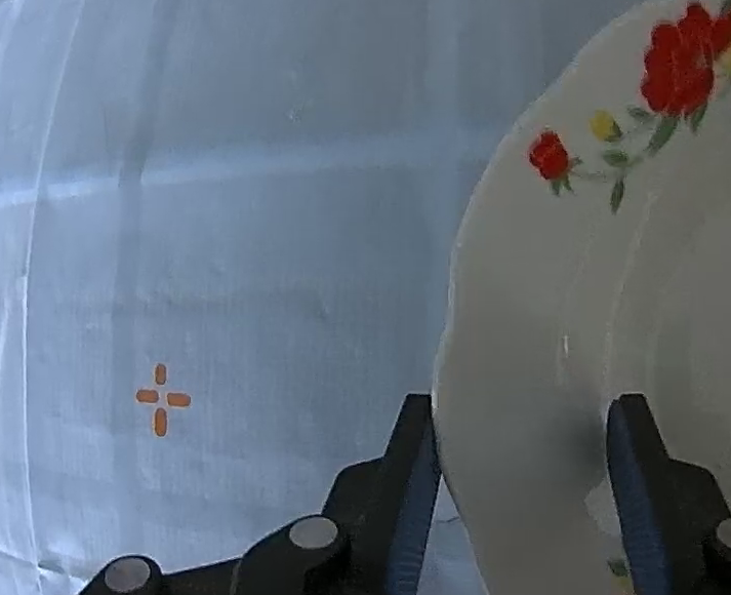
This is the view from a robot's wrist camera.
Between the spot at <222, 227> and the spot at <637, 83>, the one that comes first in depth is the spot at <637, 83>.
A straight line from the spot at <262, 31> to the spot at <637, 83> would be five inches long.
The image puts the spot at <719, 280> at a depth of five inches.
